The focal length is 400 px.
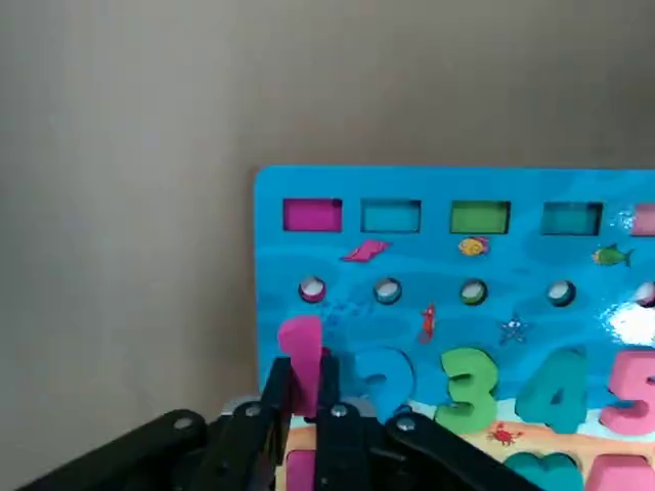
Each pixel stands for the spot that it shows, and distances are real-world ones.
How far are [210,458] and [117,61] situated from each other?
0.511 feet

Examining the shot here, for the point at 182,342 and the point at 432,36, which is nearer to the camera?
the point at 432,36

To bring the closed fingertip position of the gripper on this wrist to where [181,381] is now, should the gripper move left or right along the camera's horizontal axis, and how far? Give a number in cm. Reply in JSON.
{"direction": "left", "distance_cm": 6.2}

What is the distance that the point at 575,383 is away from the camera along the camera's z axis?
6.75 inches

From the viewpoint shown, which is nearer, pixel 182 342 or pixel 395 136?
pixel 395 136

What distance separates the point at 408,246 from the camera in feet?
0.541

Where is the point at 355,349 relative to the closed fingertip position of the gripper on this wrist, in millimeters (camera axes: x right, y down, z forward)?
(20, -8, 18)

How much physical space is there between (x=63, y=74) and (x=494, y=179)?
7.11 inches

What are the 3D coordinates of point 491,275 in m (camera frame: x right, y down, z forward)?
(0.068, 0.010, 0.167)

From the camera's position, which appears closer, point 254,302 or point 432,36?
point 432,36

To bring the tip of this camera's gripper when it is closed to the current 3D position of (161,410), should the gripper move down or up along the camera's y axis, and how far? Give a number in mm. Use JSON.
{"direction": "down", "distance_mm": 27}

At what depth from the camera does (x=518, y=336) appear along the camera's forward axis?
17.2 centimetres

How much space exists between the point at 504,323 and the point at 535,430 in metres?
0.056

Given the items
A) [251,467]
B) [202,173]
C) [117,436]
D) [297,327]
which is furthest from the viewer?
[117,436]

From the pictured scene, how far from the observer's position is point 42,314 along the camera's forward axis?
0.597 ft

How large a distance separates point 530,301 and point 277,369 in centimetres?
11.0

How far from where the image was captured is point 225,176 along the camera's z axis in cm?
16.8

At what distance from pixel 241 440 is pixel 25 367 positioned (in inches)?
6.09

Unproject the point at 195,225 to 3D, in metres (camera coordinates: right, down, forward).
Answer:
(-0.058, -0.011, 0.173)

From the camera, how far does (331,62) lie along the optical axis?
15.8cm

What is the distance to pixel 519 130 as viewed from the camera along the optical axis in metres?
0.162

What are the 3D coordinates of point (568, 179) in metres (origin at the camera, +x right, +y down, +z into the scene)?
(0.096, -0.029, 0.158)

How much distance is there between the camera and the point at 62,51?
15.9 centimetres

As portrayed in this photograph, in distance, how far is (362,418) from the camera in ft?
0.366

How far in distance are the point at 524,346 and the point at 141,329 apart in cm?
17.2

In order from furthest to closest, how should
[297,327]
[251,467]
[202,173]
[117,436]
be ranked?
[117,436] → [202,173] → [297,327] → [251,467]

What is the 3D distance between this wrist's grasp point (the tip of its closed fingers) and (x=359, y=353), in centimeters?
2.8
